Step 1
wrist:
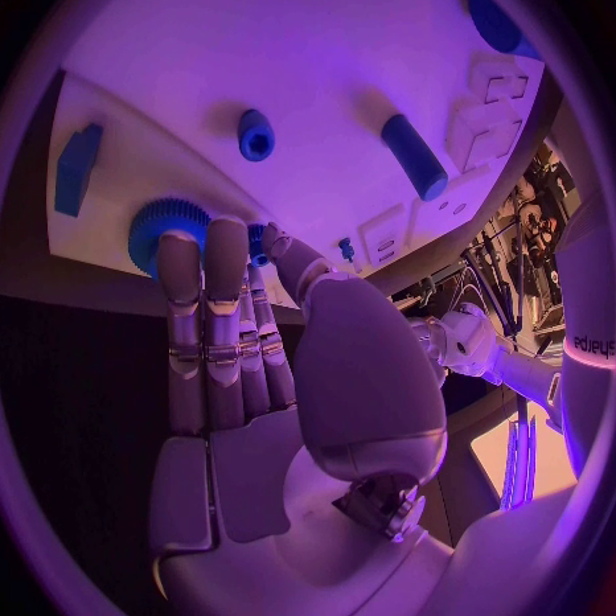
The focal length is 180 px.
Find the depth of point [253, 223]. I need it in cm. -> ~11.8cm
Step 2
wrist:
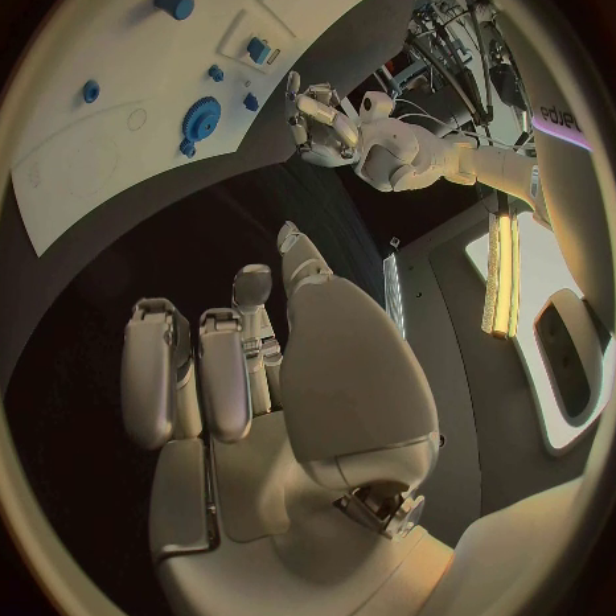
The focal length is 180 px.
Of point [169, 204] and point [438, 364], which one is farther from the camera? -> point [438, 364]
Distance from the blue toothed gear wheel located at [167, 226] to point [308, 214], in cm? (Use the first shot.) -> ~9.1cm
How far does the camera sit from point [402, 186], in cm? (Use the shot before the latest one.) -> ~13.5cm
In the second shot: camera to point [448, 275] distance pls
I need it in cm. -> ~178.8cm
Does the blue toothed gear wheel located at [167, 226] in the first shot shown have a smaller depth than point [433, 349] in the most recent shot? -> yes
